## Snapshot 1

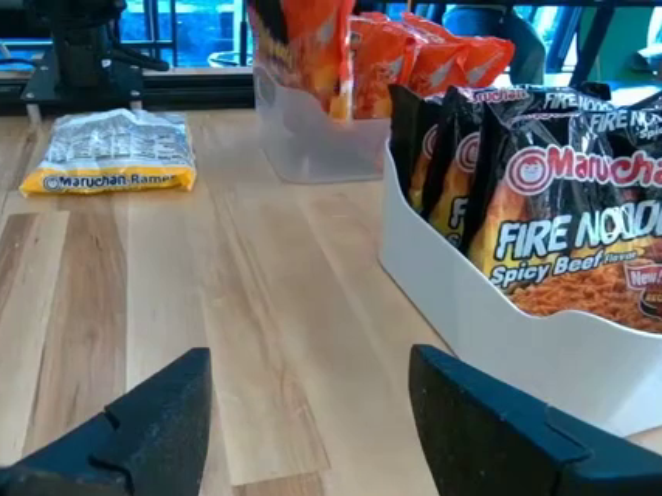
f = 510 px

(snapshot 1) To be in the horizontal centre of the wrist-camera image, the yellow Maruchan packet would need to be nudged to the right.
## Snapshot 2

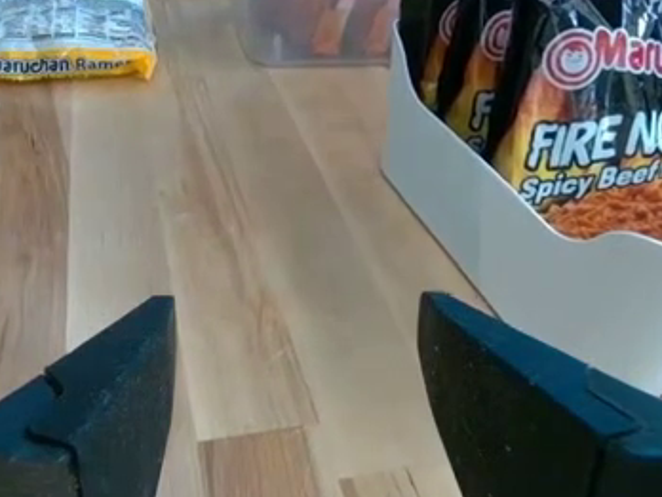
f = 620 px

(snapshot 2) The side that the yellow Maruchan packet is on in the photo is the left.
